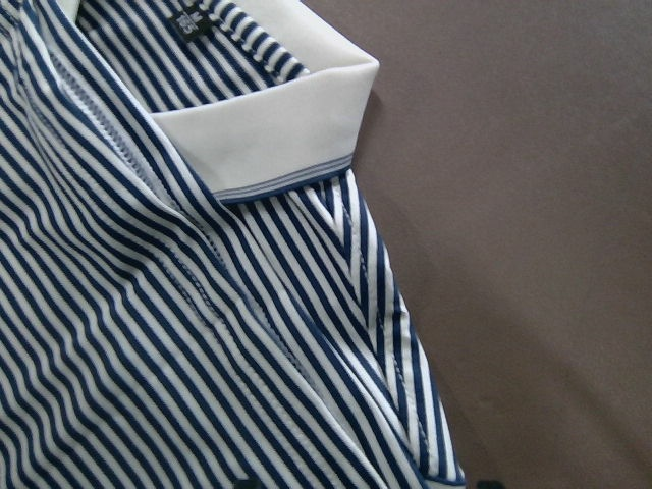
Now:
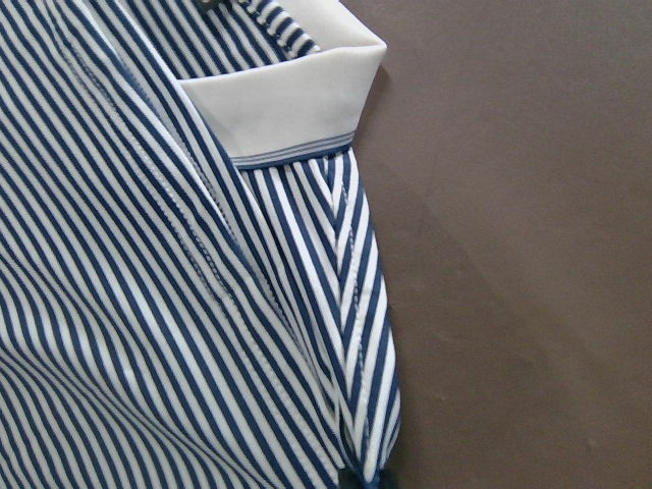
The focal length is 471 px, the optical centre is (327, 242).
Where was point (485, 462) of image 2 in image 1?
out of view
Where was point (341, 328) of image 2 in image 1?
moved
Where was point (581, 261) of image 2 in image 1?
out of view
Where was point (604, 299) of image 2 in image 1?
out of view
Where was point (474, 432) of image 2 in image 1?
out of view
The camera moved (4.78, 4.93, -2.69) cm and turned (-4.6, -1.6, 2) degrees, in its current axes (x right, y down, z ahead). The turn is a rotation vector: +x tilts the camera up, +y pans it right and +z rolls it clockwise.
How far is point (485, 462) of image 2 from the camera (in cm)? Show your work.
Same point in image 1: out of view, so can't triangulate
Depth by eye ≈ 18.1 cm
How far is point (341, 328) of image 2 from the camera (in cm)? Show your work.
Same point in image 1: it moved, so can't triangulate
Depth by eye ≈ 17.6 cm
